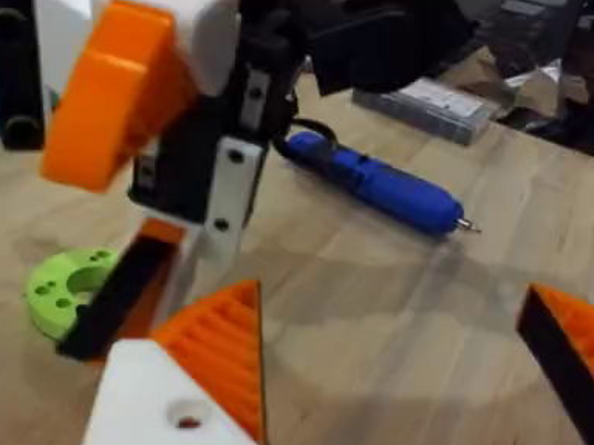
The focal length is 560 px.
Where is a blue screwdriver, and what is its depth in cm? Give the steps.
Position in the image: (398, 193)
Endpoints: (371, 206), (390, 168)
Span in pixels = √((390 − 371)² + (206 − 168)²) = 42 px
Actual span ≈ 4.3 cm
Distance from the camera = focal length × actual span / span in pixels = 560 × 4.3 / 42 = 57.3 cm
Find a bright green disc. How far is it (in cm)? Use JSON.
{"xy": [68, 278], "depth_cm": 39.1}
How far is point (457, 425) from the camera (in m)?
0.374
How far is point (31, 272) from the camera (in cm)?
41.8
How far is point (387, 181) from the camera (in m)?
0.562
